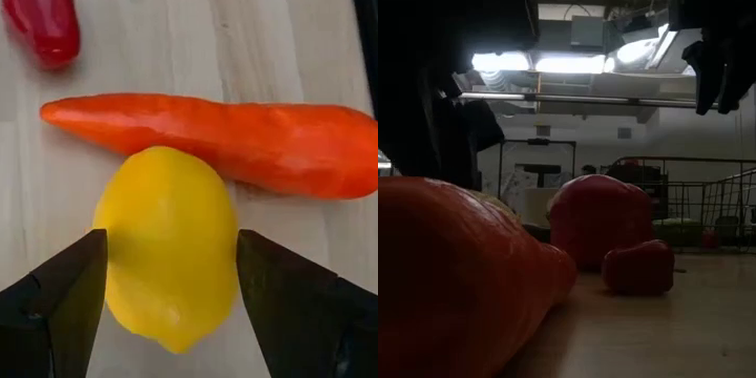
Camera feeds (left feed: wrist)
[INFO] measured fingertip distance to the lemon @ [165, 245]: 0.004 m.
